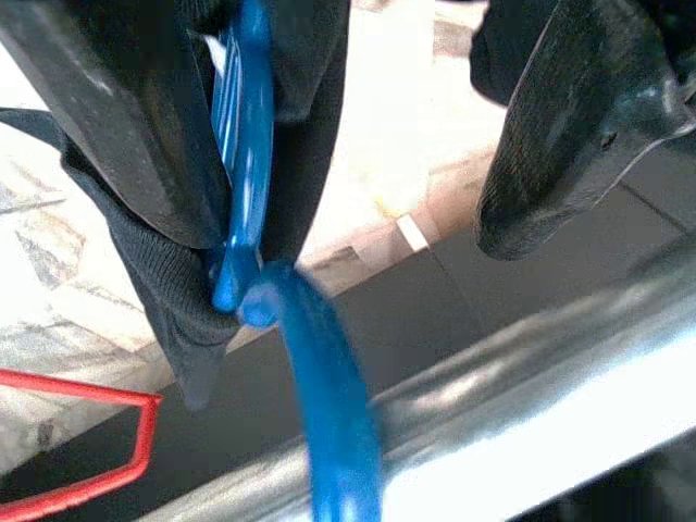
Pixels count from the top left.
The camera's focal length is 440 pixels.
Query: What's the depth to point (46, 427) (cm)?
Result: 100.7
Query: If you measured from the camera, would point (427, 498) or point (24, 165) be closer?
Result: point (427, 498)
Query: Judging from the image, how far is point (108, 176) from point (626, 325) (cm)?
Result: 8.8
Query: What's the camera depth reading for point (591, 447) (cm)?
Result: 7.2
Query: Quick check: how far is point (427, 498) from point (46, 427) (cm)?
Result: 122.8
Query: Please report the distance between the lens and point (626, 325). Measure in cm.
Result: 7.6
